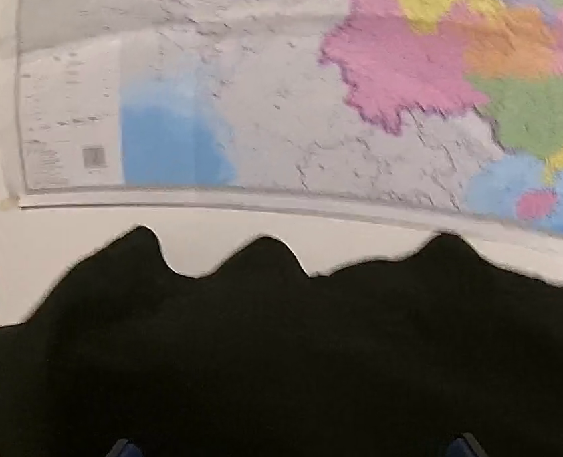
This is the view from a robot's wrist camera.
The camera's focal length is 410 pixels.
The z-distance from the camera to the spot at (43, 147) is 35.0 cm.
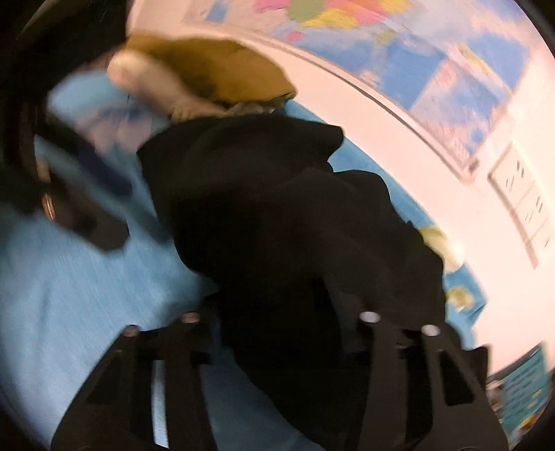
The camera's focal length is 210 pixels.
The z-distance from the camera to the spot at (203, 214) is 12.5 cm.
